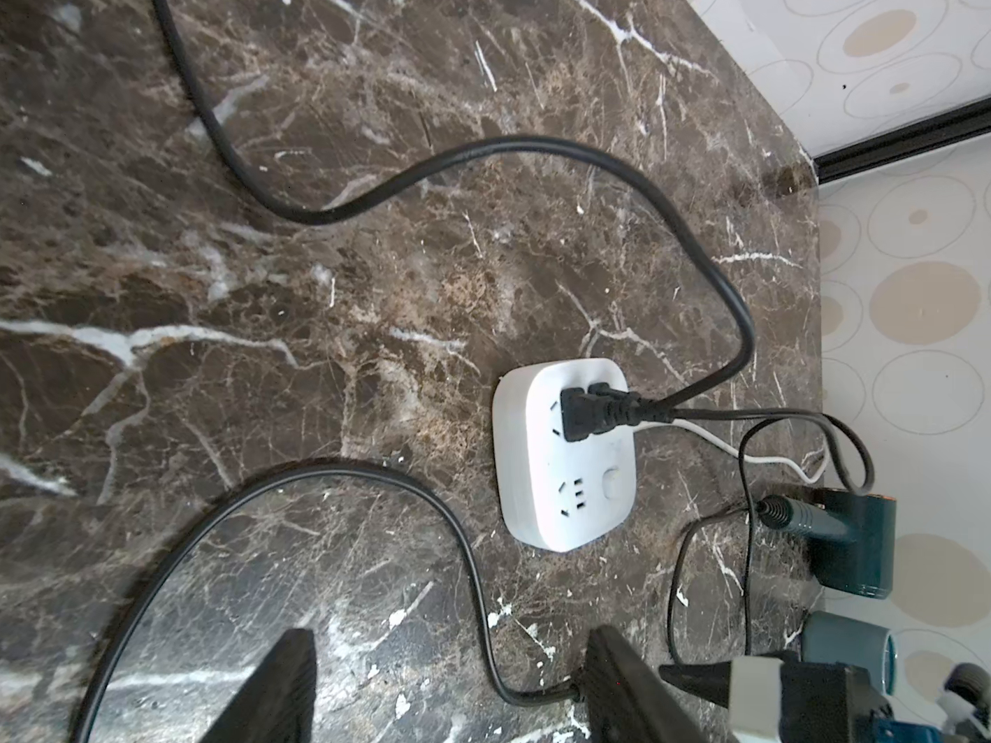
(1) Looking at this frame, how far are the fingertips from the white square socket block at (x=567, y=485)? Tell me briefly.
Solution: 17.7 centimeters, roughly.
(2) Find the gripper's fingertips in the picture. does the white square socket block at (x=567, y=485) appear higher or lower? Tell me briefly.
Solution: In the picture, the white square socket block at (x=567, y=485) appears higher than the gripper's fingertips.
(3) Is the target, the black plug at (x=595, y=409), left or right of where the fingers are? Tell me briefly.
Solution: For the black plug at (x=595, y=409), it's right.
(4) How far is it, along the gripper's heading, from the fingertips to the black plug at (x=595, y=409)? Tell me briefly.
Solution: Estimated 15.9 centimeters.
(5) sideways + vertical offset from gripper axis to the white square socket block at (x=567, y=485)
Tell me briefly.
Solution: It's 6.6 centimeters to the right and 7.4 centimeters down.
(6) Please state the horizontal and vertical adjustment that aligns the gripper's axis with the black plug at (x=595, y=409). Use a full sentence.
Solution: It's 8.0 centimeters to the right and 3.7 centimeters down in the gripper's frame.
